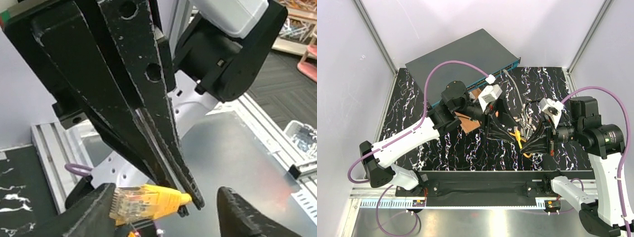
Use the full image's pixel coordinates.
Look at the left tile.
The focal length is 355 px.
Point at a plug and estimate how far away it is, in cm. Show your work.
Position in the image: (148, 201)
Opposite edges: (147, 183), (152, 220)
Apparent size = √((152 − 147)² + (220 − 183)²) = 37 px
Physical size ≈ 1.6 cm
Depth = focal length × physical size / apparent size = 355 × 1.6 / 37 = 15.4 cm
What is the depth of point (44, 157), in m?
0.698
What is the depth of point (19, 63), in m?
0.637
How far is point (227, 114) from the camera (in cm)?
92.7
